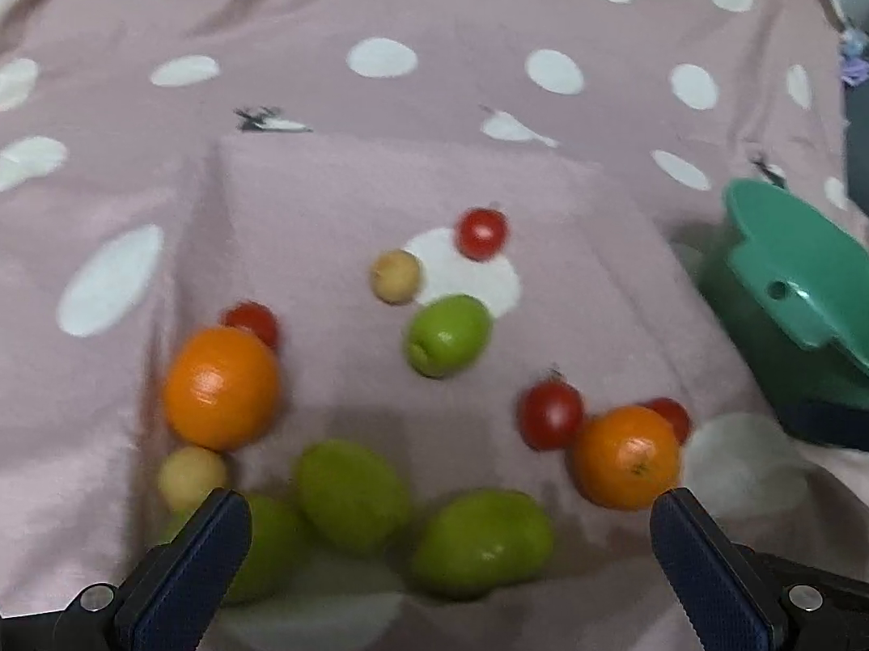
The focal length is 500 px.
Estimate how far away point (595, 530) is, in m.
0.19
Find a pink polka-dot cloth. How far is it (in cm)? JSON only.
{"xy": [198, 105], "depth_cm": 34.7}
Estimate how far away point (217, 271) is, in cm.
22.2
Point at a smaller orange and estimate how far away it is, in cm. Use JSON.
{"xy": [625, 455], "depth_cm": 18.1}
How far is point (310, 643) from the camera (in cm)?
12.0
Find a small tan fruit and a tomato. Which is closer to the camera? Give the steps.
Small tan fruit: at (396, 273), depth ~ 24.2 cm
Tomato: at (481, 233), depth ~ 27.9 cm
Comparison: 24.2 < 27.9
Closer: small tan fruit
